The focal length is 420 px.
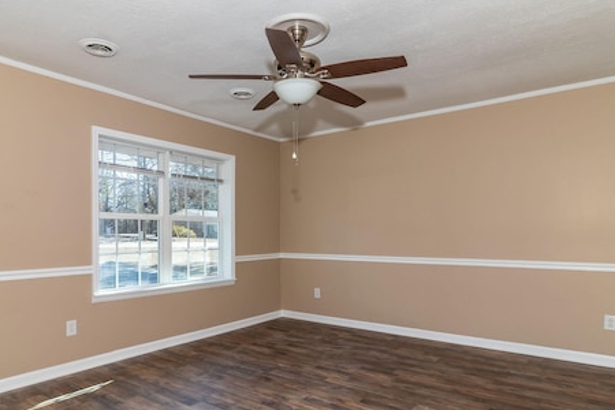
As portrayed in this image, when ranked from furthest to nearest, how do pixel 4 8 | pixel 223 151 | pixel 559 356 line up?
pixel 223 151 → pixel 559 356 → pixel 4 8

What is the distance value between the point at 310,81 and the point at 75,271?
248 centimetres

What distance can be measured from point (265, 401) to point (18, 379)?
1.88 m

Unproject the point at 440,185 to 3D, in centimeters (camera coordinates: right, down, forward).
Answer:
(140, -20, 464)

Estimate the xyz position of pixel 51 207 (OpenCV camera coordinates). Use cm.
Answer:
(-207, 2, 321)

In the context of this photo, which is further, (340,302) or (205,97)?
(340,302)

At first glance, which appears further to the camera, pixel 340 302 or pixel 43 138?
pixel 340 302

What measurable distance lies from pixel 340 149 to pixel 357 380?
2.89 meters

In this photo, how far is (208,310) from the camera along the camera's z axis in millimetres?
4516

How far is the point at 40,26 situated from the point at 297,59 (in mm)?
1653

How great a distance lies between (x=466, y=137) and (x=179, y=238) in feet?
10.4

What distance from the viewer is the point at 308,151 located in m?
5.53

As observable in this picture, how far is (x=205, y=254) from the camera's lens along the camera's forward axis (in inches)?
188

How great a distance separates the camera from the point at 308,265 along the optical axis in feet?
17.9

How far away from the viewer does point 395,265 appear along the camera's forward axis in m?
4.83

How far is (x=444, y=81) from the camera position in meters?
3.78

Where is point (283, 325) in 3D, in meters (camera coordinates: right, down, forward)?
(-0.30, 1.50, 5.05)

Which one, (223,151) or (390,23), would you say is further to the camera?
(223,151)

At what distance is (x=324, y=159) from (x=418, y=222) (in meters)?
1.44

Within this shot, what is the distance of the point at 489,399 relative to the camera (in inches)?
116

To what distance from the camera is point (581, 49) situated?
325cm

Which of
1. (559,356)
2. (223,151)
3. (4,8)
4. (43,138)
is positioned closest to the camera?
(4,8)

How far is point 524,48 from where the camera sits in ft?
10.5
